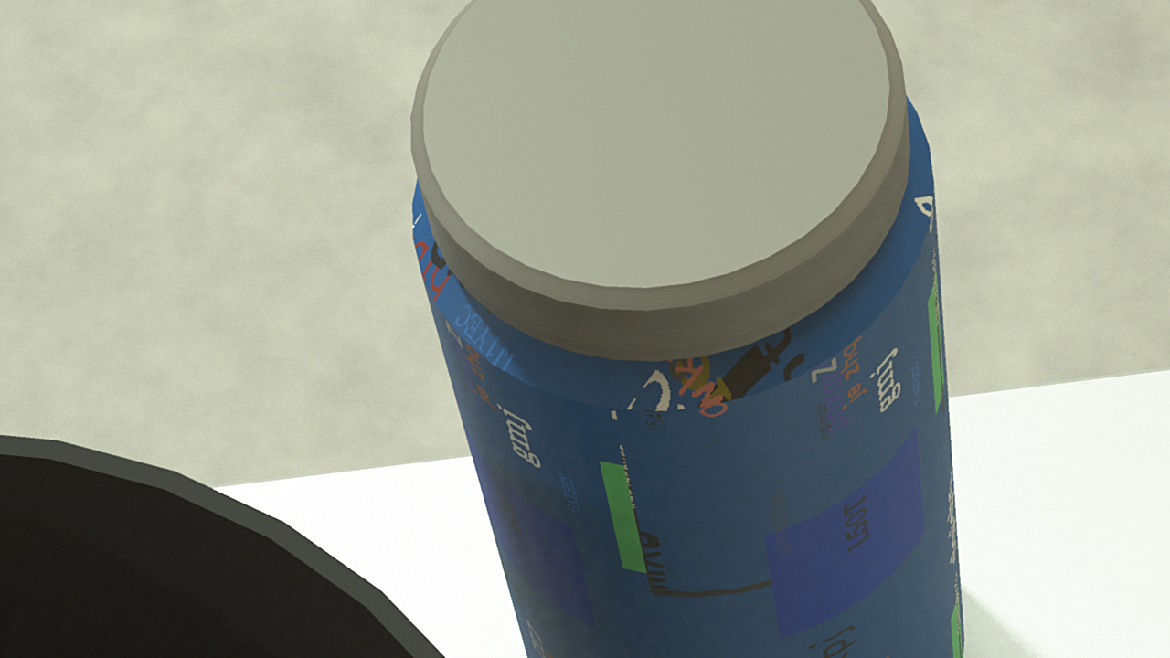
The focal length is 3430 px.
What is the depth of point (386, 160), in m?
1.618
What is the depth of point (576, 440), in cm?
44.3
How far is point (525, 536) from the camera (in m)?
0.479
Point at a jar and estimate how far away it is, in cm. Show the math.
Position in the image: (694, 324)
Edges: (441, 347), (943, 313)
Size in the image = √((943 - 441)² + (347 - 313)²) = 503 px
Real size ≈ 6.8 cm
Depth = focal length · real size / size in the image = 3430 · 6.8 / 503 = 46.4 cm
